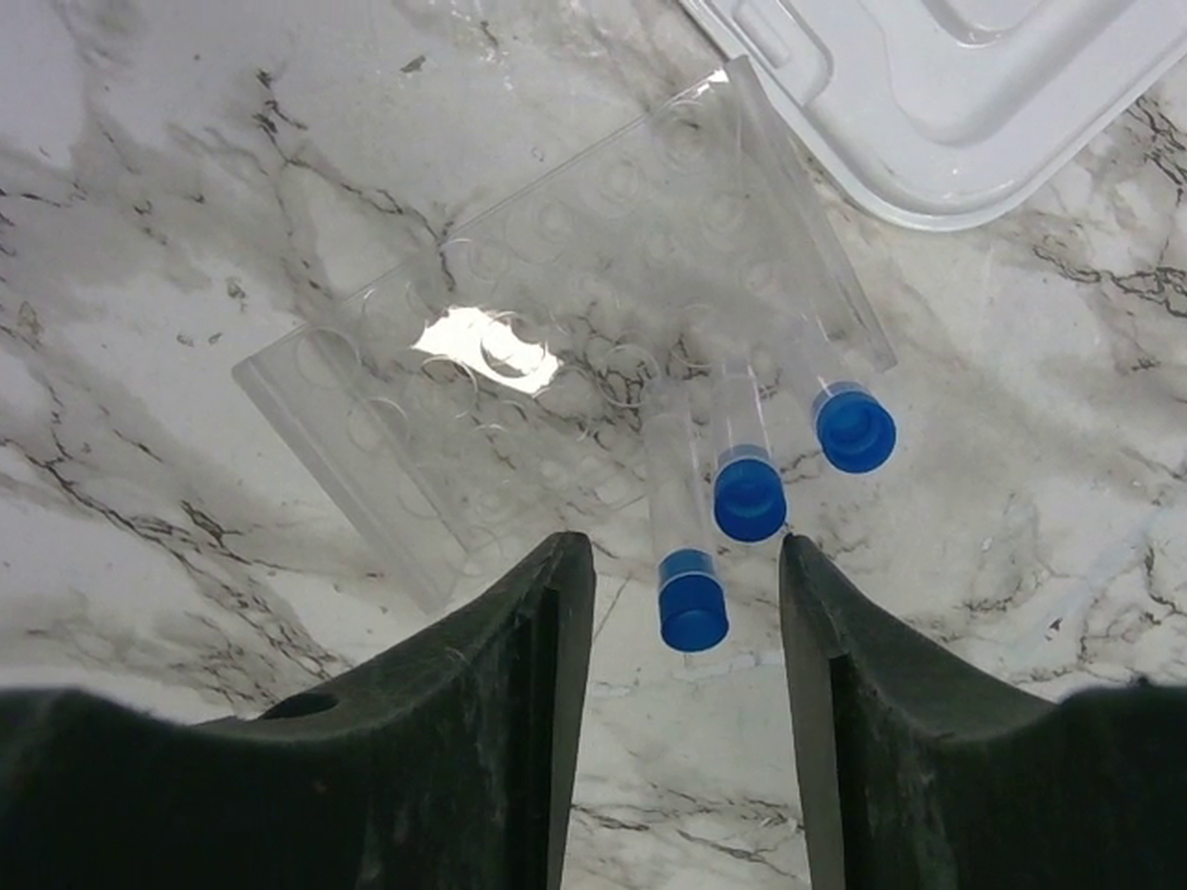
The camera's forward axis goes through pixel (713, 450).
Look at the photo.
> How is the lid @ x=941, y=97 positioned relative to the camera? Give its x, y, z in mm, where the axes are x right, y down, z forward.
(53, -82, 187)
